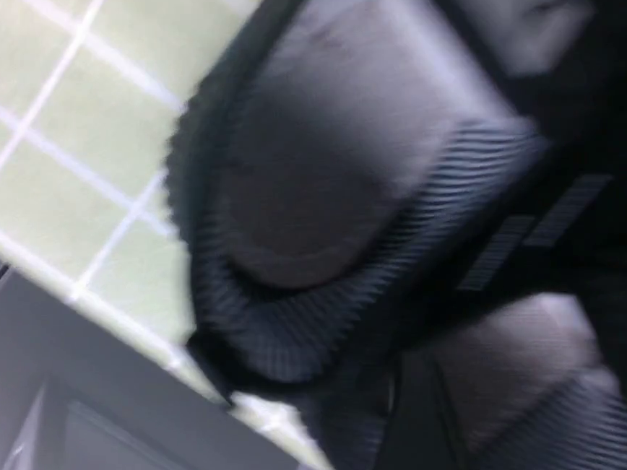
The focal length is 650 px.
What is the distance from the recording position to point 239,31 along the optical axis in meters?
0.20

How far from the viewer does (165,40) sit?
0.638 ft

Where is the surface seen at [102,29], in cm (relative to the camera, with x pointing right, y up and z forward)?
(-6.2, 6.1, 19.2)

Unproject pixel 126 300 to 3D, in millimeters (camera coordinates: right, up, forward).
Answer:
(-64, -22, 221)

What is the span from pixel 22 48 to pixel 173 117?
1.89 inches

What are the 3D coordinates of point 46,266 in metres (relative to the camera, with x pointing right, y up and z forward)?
(-0.090, -0.010, 0.217)

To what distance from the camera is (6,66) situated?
19.5 cm

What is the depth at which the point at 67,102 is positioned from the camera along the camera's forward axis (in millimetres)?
199

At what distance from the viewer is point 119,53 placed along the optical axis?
7.67 inches

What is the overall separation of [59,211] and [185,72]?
6.1 centimetres

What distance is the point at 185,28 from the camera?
19.4 centimetres

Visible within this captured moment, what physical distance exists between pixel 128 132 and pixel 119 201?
2.3 centimetres

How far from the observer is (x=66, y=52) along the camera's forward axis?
0.19 meters

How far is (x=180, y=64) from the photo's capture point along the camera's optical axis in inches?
7.79

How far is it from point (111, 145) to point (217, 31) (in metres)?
0.05

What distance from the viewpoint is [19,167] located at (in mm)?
205

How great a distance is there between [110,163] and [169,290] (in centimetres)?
4.7
